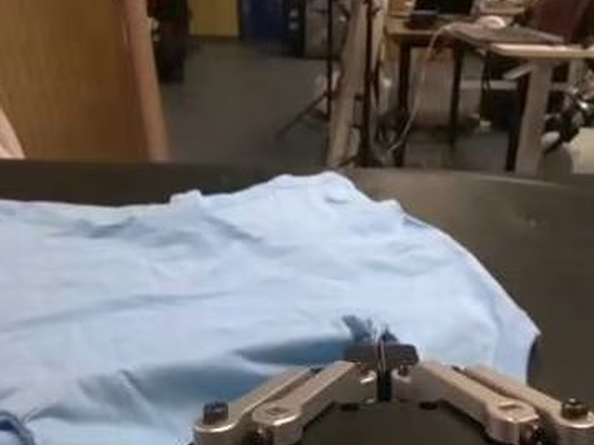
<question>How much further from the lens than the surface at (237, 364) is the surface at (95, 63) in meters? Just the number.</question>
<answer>1.55</answer>
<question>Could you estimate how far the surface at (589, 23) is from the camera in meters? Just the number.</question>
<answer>1.38</answer>
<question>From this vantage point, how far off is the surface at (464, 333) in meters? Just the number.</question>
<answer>0.30</answer>
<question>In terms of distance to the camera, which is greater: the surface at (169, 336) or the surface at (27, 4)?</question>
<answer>surface at (27, 4)</answer>
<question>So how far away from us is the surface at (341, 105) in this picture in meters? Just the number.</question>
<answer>2.46</answer>
